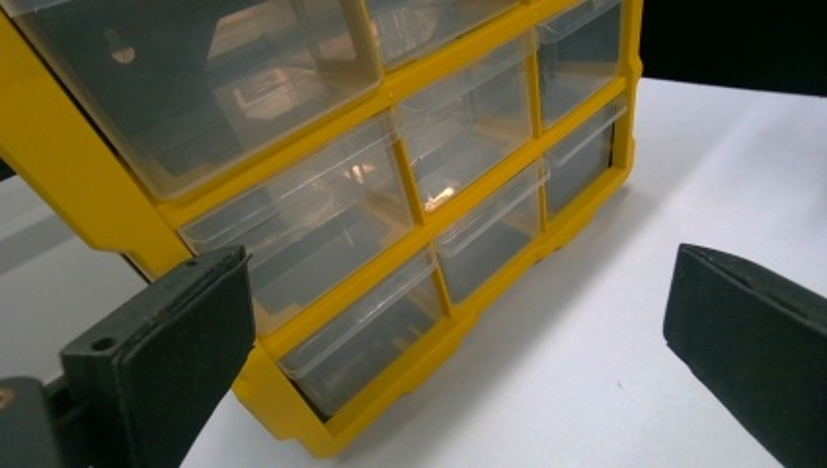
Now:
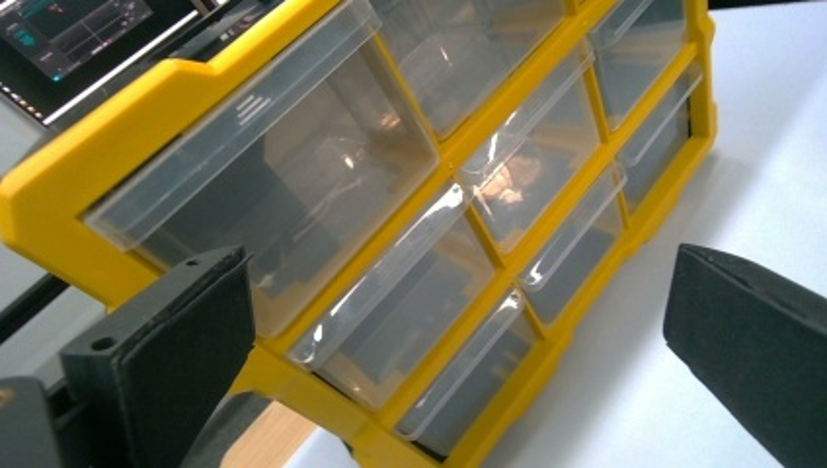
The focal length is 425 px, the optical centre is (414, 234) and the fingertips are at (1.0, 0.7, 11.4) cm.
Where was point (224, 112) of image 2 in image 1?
out of view
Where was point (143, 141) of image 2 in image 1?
out of view
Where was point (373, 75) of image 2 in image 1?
out of view
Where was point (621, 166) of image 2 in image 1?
[547, 164]
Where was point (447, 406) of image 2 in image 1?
[340, 352]
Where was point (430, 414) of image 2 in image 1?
[319, 355]
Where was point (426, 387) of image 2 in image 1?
[321, 325]
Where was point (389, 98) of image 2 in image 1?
[345, 14]
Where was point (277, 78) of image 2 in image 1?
out of view
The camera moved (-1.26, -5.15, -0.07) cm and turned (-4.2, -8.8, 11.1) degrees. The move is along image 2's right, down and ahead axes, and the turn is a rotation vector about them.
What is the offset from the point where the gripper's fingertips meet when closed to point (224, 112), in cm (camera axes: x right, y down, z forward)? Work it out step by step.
Same point in image 1: out of view, so can't triangulate
Estimated depth ≈ 13.5 cm
Right of the camera = (x − centre x) × depth / focal length = (224 − 414) × 13.5 / 425 = -6.0 cm
Down from the camera = (y − centre y) × depth / focal length = (112 − 234) × 13.5 / 425 = -3.9 cm
Offset = (right, down, depth) − fingertips = (-6.0, -3.9, 13.5) − (1.0, 0.7, 11.4) = (-7.0, -4.6, 2.1) cm
Between the fingers? no
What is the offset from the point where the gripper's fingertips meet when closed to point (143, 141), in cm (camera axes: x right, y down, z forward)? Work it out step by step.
Same point in image 1: out of view, so can't triangulate
Estimated depth ≈ 12.7 cm
Right of the camera = (x − centre x) × depth / focal length = (143 − 414) × 12.7 / 425 = -8.1 cm
Down from the camera = (y − centre y) × depth / focal length = (141 − 234) × 12.7 / 425 = -2.8 cm
Offset = (right, down, depth) − fingertips = (-8.1, -2.8, 12.7) − (1.0, 0.7, 11.4) = (-9.1, -3.5, 1.3) cm
Between the fingers? no
